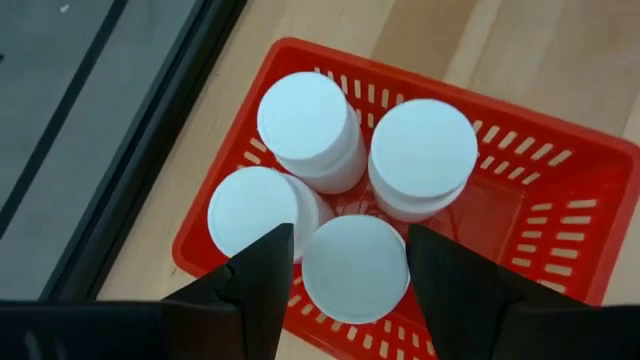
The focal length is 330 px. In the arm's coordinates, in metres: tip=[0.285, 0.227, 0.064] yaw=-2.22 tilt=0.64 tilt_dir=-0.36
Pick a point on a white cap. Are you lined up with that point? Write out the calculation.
White cap: pixel (354, 261)
Going straight down, the gripper lands at: (353, 240)
Error right in the picture ~ 0.001 m
Error up in the picture ~ -0.007 m
Picture right, in the arm's axes = (cos(yaw), sin(yaw)) = (cos(-2.22), sin(-2.22)) = (-0.605, -0.797)
Picture up, in the arm's axes = (-sin(yaw), cos(yaw)) = (0.797, -0.605)
Move = error right * picture right + error up * picture up = 0.001 * (-0.605, -0.797) + (-0.007) * (0.797, -0.605) = (-0.006, 0.003) m
Target = tip + move = (0.285, 0.227) + (-0.006, 0.003) = (0.279, 0.230) m
Length of the move = sqrt((-0.006)**2 + 0.003**2) = 0.007 m
Lined up (within 0.02 m)? 0.007 < 0.02, so yes
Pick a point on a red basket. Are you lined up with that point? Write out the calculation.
Red basket: pixel (541, 211)
Going straight down, the gripper lands at: (353, 240)
Error right in the picture ~ 0.080 m
Error up in the picture ~ 0.015 m
Picture right, in the arm's axes = (cos(yaw), sin(yaw)) = (cos(-2.22), sin(-2.22)) = (-0.605, -0.797)
Picture up, in the arm's axes = (-sin(yaw), cos(yaw)) = (0.797, -0.605)
Move = error right * picture right + error up * picture up = 0.080 * (-0.605, -0.797) + 0.015 * (0.797, -0.605) = (-0.036, -0.073) m
Target = tip + move = (0.285, 0.227) + (-0.036, -0.073) = (0.249, 0.154) m
Length of the move = sqrt((-0.036)**2 + (-0.073)**2) = 0.081 m
Lined up (within 0.02 m)? 0.081 >= 0.02, so no
